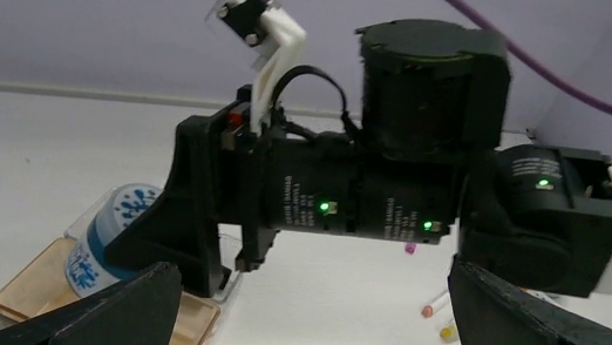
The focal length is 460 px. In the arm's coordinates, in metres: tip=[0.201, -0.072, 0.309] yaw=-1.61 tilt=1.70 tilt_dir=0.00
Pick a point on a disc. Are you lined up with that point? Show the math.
Disc: pixel (103, 242)
Where the gripper would land if lowered straight down: below the picture
Error right in the picture ~ -0.105 m
Error up in the picture ~ 0.102 m
Picture right, in the arm's axes = (cos(yaw), sin(yaw)) = (cos(-1.61), sin(-1.61)) = (-0.039, -0.999)
Picture up, in the arm's axes = (-sin(yaw), cos(yaw)) = (0.999, -0.039)
Move = error right * picture right + error up * picture up = -0.105 * (-0.039, -0.999) + 0.102 * (0.999, -0.039) = (0.106, 0.101) m
New position = tip + move = (0.201, -0.072) + (0.106, 0.101) = (0.307, 0.029) m
Distance to move = sqrt(0.106**2 + 0.101**2) = 0.146 m
Lined up (within 0.02 m)? 0.146 >= 0.02, so no
